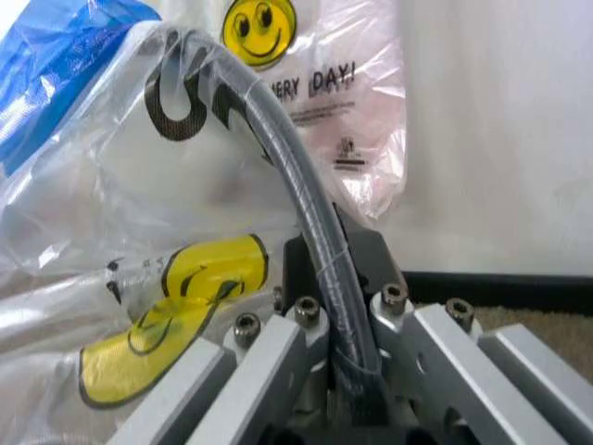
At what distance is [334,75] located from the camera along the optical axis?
1.054 ft

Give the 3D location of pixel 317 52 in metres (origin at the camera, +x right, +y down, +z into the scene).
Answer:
(0.025, -0.139, 0.321)

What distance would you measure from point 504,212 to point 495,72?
14.2 centimetres

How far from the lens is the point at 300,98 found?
1.161 feet

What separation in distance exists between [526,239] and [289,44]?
0.359 meters

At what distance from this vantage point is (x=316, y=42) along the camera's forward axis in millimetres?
317

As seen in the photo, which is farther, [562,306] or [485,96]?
[562,306]

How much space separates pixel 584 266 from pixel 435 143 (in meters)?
0.233

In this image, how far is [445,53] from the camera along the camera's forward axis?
32.5 cm

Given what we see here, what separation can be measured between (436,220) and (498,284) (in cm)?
12.0

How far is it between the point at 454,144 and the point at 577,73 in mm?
117

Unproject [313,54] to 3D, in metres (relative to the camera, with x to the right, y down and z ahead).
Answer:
(0.021, -0.139, 0.324)

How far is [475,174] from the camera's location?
377mm

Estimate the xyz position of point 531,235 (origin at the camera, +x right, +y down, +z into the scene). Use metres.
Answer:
(0.311, 0.009, 0.390)

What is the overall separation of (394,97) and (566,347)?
35.3 centimetres

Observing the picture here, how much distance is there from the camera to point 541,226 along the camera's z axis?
0.380 m

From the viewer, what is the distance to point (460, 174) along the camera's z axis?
15.08 inches

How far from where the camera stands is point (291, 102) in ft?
1.194

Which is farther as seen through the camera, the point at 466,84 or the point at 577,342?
the point at 577,342

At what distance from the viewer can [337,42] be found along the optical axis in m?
0.306
